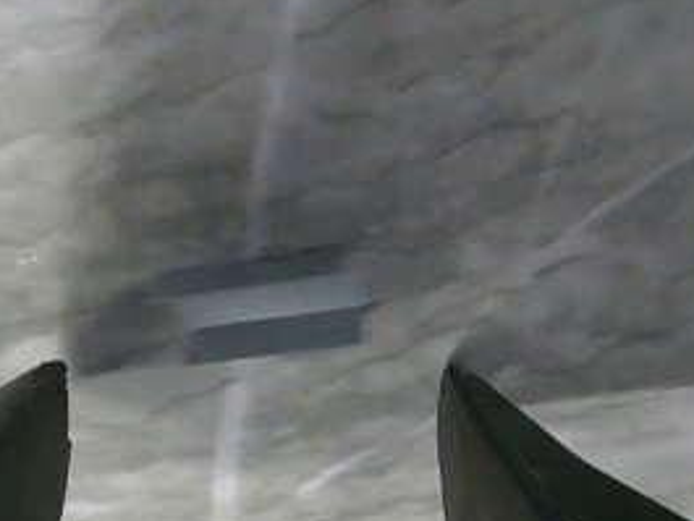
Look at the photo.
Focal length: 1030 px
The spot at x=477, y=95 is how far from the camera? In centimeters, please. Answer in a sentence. Relative to the camera, the spot at x=477, y=95 sits at a depth of 11.9 centimeters.
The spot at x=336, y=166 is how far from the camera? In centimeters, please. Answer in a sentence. Relative to the camera, the spot at x=336, y=166 sits at a depth of 12.7 centimeters.
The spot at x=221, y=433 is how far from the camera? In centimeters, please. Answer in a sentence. Relative to the camera, the spot at x=221, y=433 sits at a depth of 16.1 centimeters.
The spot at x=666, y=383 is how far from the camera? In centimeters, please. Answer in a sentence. Relative to the camera, the spot at x=666, y=383 sits at a depth of 14.8 centimeters.
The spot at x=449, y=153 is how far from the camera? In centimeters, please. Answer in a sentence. Relative to the camera, the spot at x=449, y=153 sits at a depth of 12.5 centimeters.
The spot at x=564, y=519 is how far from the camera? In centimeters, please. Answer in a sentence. Relative to the camera, the spot at x=564, y=519 sits at a depth of 8.8 centimeters.
